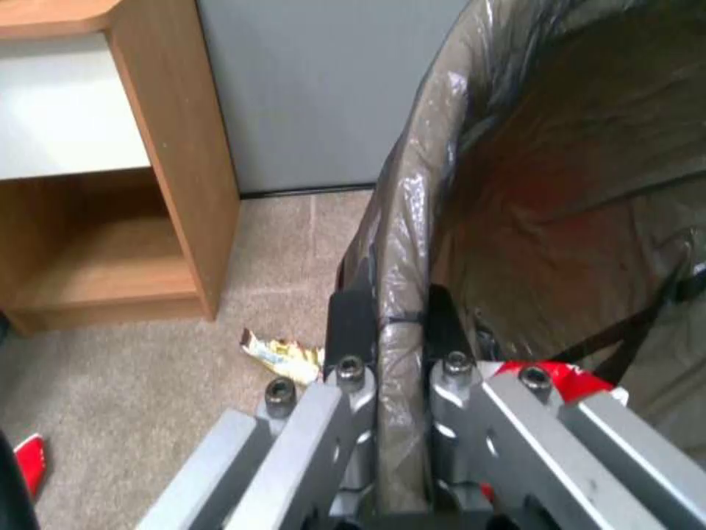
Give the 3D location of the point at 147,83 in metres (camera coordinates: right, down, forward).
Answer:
(-0.310, -0.208, 0.546)

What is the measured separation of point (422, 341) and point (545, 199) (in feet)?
0.496

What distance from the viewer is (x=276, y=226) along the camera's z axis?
946 mm

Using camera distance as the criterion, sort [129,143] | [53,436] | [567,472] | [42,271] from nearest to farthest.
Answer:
[567,472] < [129,143] < [53,436] < [42,271]

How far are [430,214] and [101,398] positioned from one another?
0.807 m

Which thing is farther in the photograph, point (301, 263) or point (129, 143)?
point (301, 263)

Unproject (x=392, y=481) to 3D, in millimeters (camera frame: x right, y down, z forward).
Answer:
(11, 41, 91)

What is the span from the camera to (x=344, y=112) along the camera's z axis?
2.970 feet

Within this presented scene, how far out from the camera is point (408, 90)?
875 millimetres

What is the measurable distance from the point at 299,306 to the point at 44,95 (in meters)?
0.499

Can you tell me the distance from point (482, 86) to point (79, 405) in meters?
0.845

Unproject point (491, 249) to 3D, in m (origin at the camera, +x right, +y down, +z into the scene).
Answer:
(0.088, -0.008, 0.224)

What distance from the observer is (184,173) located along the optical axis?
66.2 cm

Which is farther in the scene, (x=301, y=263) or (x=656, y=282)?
(x=301, y=263)

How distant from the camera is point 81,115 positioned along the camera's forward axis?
0.533 meters

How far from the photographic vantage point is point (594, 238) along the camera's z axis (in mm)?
223

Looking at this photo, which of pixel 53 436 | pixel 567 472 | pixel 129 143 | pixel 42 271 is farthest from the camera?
pixel 42 271

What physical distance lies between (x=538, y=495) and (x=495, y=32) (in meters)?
0.100

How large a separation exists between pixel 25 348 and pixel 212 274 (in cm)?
40.4

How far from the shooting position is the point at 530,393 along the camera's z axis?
8.4cm

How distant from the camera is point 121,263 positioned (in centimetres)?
81.6

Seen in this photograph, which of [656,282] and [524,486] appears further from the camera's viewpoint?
[656,282]

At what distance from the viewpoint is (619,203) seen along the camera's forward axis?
0.698 ft
